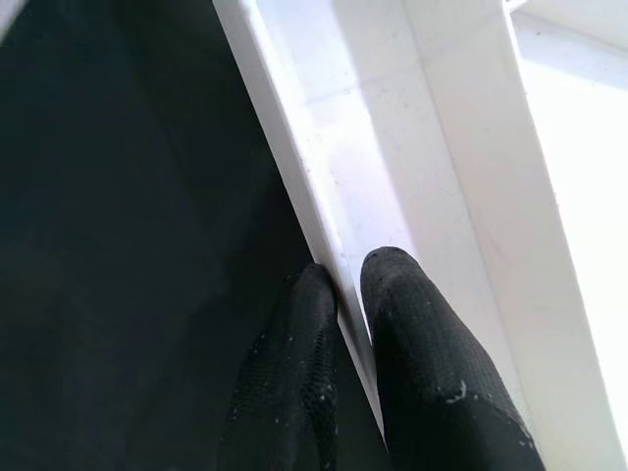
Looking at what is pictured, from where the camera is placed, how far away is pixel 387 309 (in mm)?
72

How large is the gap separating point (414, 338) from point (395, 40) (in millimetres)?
148

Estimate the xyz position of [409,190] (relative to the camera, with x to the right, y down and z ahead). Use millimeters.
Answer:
(40, -18, 172)

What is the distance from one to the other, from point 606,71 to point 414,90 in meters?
0.144

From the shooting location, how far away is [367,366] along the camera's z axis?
0.091 m

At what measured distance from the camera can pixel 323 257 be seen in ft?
0.317

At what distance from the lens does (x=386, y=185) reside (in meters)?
0.169

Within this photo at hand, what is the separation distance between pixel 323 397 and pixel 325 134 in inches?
4.68

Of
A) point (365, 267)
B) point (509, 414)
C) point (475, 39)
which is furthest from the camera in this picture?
point (475, 39)

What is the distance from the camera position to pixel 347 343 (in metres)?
0.095

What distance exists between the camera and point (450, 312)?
7.0cm

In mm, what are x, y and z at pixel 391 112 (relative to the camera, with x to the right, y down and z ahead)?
(31, -51, 171)

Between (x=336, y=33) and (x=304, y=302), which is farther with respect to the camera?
(x=336, y=33)

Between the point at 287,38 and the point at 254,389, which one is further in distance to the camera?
the point at 287,38

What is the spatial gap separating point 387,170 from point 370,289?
0.099 meters

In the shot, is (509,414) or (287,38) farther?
(287,38)

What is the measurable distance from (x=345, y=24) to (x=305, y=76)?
31 mm

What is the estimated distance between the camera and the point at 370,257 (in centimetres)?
8.7

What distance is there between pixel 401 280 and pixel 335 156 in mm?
96

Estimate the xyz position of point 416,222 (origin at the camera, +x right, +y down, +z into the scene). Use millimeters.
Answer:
(42, -4, 170)

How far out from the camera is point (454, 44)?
0.164 m

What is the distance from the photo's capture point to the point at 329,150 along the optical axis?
0.528 feet

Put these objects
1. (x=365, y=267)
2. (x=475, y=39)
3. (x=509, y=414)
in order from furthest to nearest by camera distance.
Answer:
1. (x=475, y=39)
2. (x=365, y=267)
3. (x=509, y=414)
